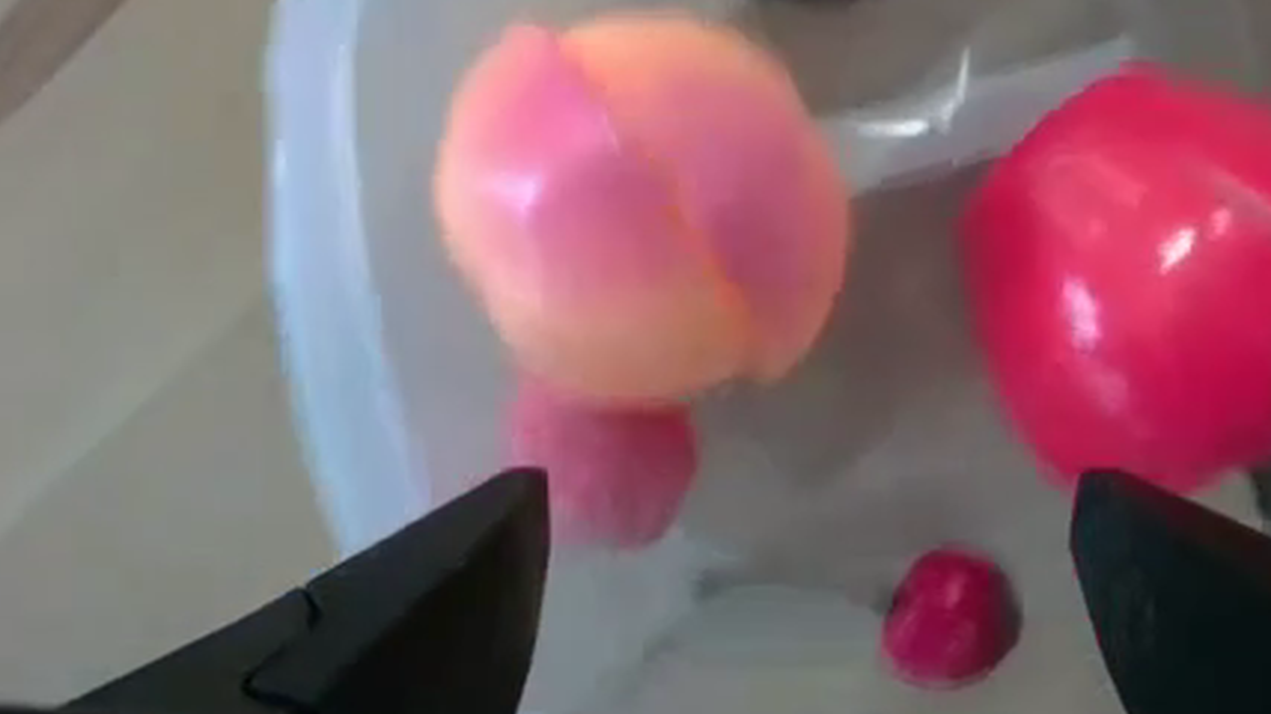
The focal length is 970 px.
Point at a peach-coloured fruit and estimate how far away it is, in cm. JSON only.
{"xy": [644, 206], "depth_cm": 10.9}
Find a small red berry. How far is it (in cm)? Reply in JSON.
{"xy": [951, 611], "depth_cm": 16.7}
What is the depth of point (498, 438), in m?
0.165
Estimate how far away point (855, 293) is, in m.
0.168
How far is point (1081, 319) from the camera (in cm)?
12.2
